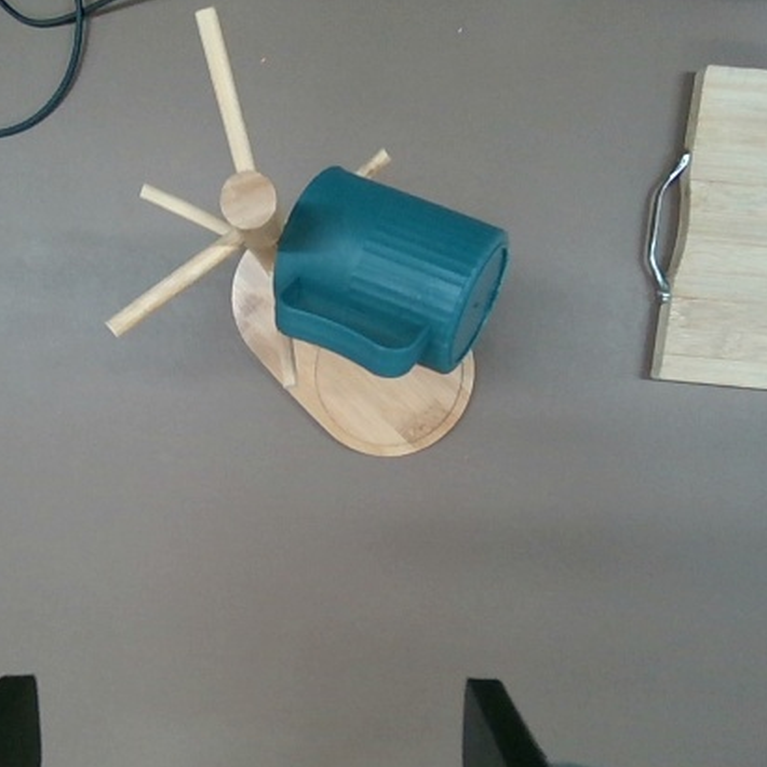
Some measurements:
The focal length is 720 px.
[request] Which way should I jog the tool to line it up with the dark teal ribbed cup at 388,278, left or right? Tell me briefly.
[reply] Should be right.
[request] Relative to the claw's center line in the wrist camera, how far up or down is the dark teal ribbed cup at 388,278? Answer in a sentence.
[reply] That's 12.7 centimetres up, gripper frame.
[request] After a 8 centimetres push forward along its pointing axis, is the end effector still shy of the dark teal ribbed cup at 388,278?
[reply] Yes.
